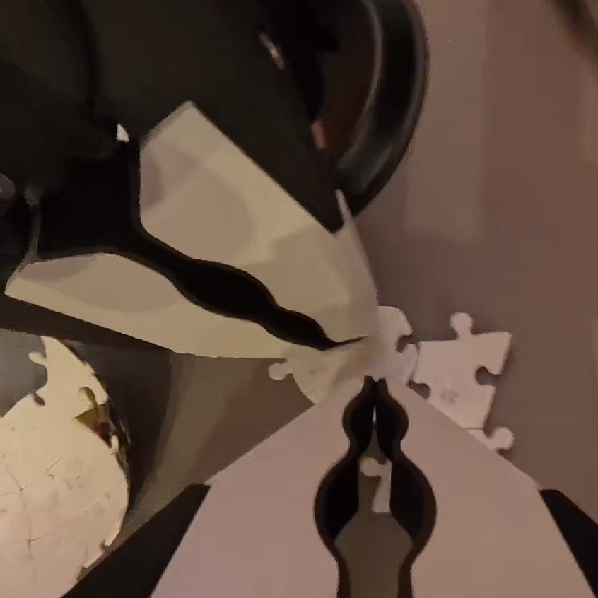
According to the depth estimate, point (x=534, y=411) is 14.4 centimetres from the camera.
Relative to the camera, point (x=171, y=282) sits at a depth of 13.4 centimetres.
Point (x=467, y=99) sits 18.1 centimetres from the camera.
